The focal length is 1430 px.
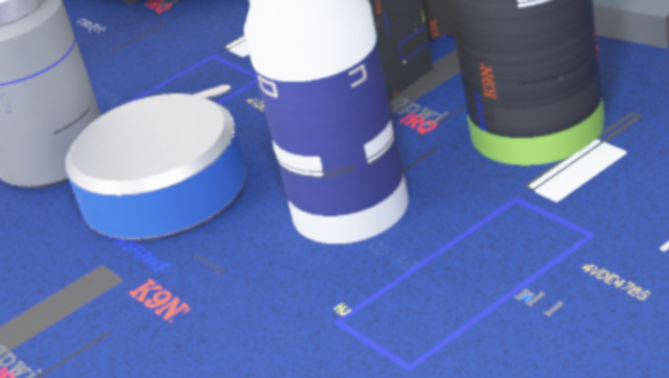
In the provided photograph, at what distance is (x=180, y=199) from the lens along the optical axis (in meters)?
0.674

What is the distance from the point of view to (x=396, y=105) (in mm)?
748

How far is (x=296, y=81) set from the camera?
2.000ft

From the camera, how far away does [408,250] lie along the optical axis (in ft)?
2.108

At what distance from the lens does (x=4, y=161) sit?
737 millimetres

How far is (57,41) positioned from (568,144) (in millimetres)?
256

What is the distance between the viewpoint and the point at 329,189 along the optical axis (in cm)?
64.0

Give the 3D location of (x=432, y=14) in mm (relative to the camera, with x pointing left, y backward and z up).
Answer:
(-54, -788, 96)

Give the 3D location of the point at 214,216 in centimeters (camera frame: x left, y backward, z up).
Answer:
(5.8, -69.3, -1.3)

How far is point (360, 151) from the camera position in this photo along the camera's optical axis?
0.632 meters

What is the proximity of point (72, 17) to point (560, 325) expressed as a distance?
1.480ft

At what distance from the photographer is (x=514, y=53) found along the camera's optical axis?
64.6 cm
